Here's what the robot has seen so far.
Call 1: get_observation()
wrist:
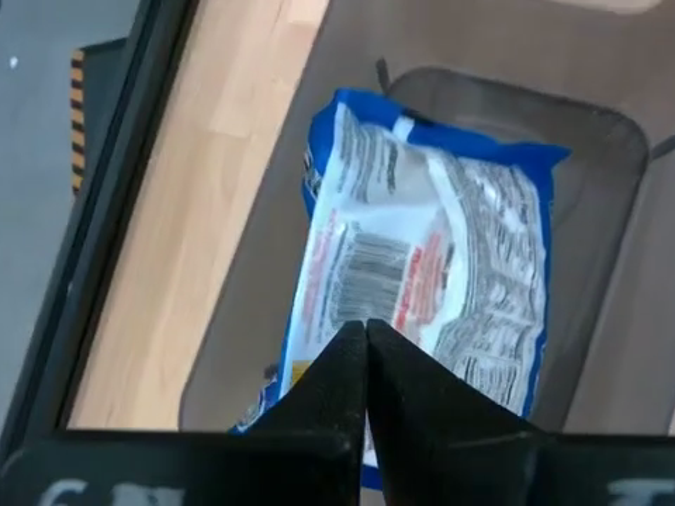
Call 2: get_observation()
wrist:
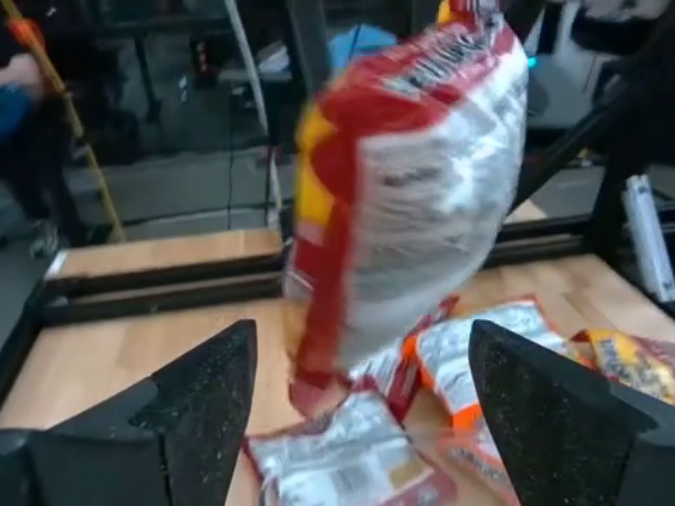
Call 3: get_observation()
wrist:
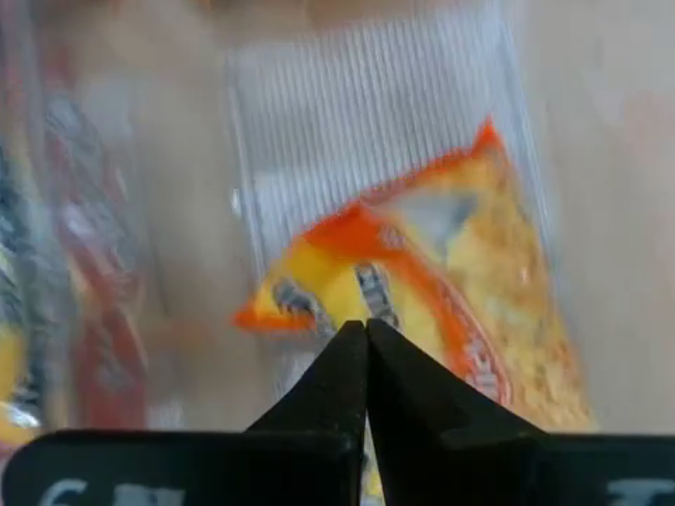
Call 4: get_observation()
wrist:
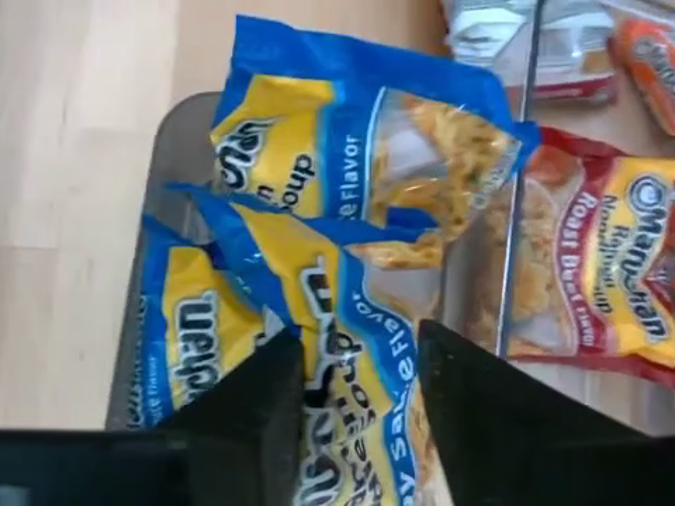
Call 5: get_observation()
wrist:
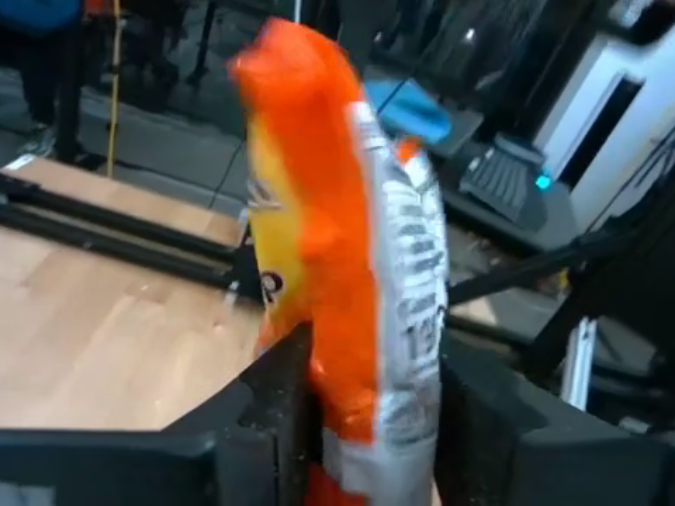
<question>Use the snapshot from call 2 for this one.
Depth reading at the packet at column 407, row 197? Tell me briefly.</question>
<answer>Maybe 0.122 m.</answer>
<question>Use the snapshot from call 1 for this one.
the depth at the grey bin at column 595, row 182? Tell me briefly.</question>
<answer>That's 0.203 m.</answer>
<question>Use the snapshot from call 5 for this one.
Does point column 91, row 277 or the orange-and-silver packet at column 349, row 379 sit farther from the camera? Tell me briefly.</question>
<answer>Probably point column 91, row 277.</answer>
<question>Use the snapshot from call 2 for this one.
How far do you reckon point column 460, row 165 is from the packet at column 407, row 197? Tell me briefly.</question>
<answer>Estimated: 0.018 m.</answer>
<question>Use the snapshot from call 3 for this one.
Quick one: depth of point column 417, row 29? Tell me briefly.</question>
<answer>The depth is 0.187 m.</answer>
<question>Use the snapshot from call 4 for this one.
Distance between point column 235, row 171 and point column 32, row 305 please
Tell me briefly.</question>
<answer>0.141 m or so.</answer>
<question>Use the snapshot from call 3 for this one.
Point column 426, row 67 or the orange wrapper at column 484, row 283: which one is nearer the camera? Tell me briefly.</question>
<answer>The orange wrapper at column 484, row 283, it seems.</answer>
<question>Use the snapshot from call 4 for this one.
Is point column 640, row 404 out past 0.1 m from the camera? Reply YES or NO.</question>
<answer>YES</answer>
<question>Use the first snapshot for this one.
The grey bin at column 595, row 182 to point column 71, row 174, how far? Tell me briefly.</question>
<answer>Around 1.338 m, point to point.</answer>
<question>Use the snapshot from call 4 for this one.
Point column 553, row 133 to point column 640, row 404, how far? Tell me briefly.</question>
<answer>Approximately 0.181 m.</answer>
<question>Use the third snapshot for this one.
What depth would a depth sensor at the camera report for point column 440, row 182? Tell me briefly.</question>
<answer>Its depth is about 0.150 m.</answer>
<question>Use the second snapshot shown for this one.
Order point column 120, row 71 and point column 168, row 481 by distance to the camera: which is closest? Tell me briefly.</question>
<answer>Point column 168, row 481, by the look of it.</answer>
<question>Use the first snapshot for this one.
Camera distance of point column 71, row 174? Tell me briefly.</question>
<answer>Roughly 1.223 m.</answer>
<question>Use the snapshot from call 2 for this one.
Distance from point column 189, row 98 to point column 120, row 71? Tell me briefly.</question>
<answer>Roughly 0.474 m.</answer>
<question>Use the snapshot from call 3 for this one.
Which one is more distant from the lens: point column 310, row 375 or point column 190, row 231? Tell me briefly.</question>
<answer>Point column 190, row 231 is more distant.</answer>
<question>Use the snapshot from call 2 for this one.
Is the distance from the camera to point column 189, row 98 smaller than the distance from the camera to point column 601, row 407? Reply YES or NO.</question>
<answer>NO</answer>
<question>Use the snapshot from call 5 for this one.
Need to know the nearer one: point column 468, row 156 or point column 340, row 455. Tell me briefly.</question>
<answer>Point column 340, row 455 sits closer.</answer>
